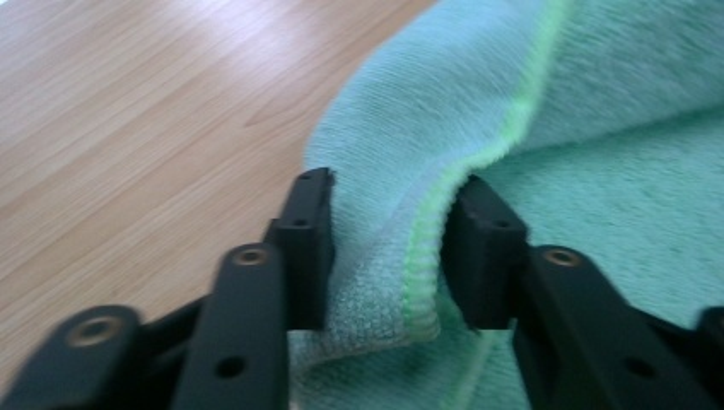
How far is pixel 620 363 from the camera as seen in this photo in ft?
0.163

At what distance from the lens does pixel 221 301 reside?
62 millimetres

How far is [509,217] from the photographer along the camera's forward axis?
0.079 metres

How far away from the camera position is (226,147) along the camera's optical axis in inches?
6.46

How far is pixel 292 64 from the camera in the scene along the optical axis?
179 mm

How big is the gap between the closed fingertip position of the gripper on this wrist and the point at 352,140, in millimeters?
29

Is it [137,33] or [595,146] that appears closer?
[595,146]

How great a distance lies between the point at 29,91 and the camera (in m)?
0.203

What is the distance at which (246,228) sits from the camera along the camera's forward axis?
0.477 ft

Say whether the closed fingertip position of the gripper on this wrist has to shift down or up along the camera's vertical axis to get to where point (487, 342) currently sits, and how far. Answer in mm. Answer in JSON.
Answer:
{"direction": "down", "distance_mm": 31}

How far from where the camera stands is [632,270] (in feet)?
0.336

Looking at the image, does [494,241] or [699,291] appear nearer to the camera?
[494,241]

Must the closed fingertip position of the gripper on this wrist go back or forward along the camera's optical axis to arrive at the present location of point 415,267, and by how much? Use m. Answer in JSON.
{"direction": "back", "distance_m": 0.029}

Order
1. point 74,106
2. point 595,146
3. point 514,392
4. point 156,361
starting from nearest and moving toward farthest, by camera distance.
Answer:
point 156,361 < point 514,392 < point 595,146 < point 74,106

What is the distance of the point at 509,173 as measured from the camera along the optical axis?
0.413ft

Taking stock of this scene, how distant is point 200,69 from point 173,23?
1.84 inches

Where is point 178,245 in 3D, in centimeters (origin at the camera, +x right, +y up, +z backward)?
(-7.3, -1.6, -14.7)

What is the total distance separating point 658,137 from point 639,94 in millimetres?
26

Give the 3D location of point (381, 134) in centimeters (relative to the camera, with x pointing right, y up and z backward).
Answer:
(0.6, 2.1, -11.1)

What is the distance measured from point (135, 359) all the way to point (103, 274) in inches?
4.46

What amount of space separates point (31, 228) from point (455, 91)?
187 mm

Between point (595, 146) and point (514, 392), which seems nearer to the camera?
point (514, 392)

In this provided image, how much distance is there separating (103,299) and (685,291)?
0.192 m

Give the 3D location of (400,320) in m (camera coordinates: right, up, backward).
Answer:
(0.009, -0.026, -0.082)

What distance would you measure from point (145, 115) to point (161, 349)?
15.3cm

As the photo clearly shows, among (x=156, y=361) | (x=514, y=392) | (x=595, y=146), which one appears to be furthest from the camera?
(x=595, y=146)

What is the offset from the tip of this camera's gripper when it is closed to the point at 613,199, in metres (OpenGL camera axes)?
(0.068, 0.008, -0.002)
